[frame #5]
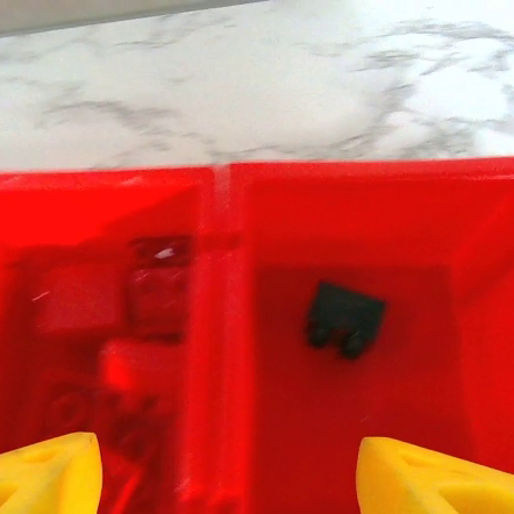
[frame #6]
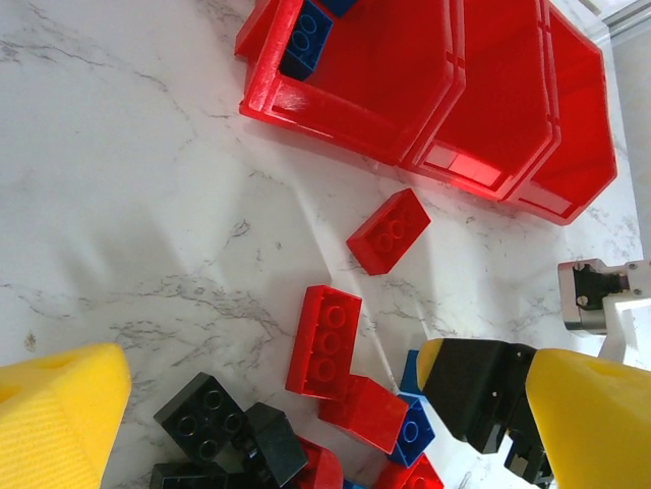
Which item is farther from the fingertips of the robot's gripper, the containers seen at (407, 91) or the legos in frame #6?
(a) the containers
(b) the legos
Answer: (a)
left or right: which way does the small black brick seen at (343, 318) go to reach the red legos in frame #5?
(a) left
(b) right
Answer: (a)
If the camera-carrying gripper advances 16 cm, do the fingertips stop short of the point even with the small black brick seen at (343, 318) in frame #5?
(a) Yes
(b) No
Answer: (b)
